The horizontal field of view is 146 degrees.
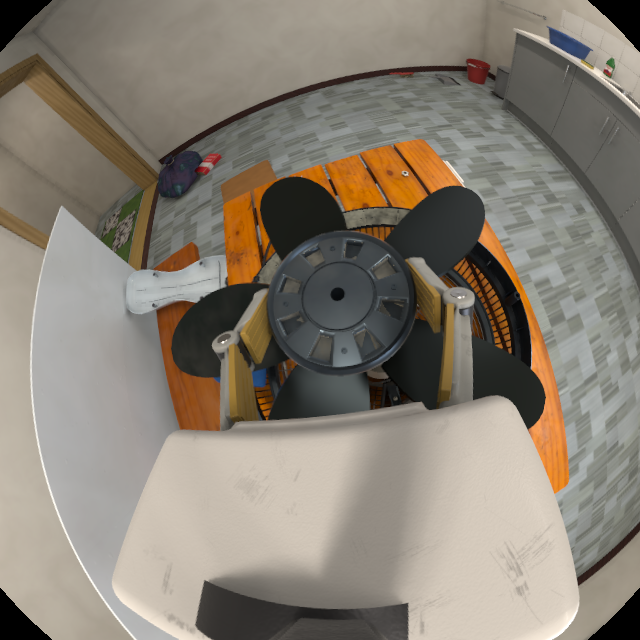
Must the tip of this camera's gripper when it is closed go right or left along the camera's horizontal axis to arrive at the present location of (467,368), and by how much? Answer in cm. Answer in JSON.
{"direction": "right", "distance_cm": 4.2}

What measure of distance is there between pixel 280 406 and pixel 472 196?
0.885 ft

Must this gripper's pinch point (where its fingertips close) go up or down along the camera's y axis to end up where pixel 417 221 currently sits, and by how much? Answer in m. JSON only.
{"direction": "up", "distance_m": 0.080}

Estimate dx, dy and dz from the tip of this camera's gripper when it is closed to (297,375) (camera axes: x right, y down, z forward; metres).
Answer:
(-0.030, 0.058, 0.012)

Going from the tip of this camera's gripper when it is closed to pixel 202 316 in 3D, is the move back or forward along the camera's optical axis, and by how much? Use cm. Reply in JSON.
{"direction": "forward", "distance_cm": 5.7}

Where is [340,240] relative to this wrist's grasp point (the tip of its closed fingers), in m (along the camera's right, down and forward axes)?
(0.001, -0.040, 0.001)

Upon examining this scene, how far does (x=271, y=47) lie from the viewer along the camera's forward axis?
4.288 feet

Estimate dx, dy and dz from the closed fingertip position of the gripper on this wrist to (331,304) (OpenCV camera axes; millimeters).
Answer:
(-6, 7, -13)

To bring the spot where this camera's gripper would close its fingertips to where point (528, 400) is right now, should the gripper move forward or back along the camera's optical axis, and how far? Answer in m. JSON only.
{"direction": "back", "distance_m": 0.021}

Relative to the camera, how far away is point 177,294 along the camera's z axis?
2.956 ft

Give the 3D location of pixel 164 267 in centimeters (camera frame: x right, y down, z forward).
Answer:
(-70.3, -23.7, 97.0)

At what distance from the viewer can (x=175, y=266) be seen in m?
0.950

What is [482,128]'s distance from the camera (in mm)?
1303

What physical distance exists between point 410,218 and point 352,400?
0.593 feet

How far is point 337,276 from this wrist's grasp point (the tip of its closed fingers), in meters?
0.015

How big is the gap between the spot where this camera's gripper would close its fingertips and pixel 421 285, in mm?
57

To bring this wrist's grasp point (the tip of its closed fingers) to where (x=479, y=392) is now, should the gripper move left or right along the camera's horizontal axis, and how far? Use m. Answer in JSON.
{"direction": "right", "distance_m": 0.107}

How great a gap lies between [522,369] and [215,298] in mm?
284

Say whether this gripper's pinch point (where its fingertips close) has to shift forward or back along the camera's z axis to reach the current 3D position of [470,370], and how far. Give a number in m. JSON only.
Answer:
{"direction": "back", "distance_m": 0.090}

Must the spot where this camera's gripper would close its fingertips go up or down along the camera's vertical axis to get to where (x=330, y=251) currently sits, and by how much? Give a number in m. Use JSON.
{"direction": "up", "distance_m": 0.031}
